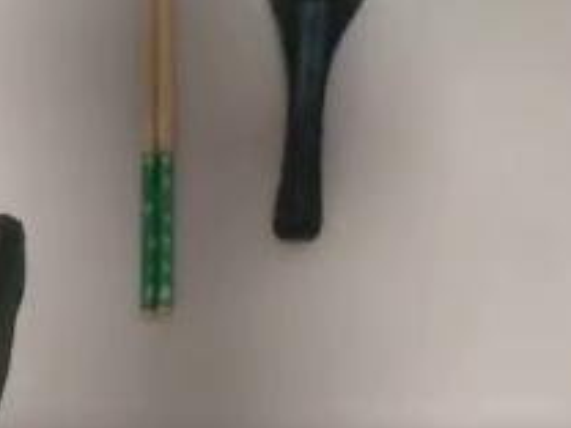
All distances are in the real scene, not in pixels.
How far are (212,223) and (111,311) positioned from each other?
61 millimetres

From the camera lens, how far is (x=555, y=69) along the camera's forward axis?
1.319 ft

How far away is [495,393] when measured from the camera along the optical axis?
0.395 m

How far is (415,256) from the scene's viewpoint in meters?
0.407

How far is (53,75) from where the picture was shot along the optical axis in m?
0.424

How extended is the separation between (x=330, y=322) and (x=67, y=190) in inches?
5.38

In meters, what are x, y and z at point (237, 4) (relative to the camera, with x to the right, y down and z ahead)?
(-0.022, -0.097, 0.423)

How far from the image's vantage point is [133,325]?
15.99 inches

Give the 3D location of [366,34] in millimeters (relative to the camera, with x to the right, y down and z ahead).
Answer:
(37, -82, 415)

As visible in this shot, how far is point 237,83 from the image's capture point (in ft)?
1.387

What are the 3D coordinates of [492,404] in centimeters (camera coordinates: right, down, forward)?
(9.3, 8.6, 39.3)

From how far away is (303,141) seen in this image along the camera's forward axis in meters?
0.394

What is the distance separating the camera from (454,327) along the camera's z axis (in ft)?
1.316

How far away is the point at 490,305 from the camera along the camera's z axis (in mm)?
402

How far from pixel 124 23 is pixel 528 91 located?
188 millimetres

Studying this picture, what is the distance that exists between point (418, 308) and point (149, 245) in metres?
0.126

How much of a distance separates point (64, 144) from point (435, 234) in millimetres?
177

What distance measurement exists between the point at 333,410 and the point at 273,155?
12.1cm
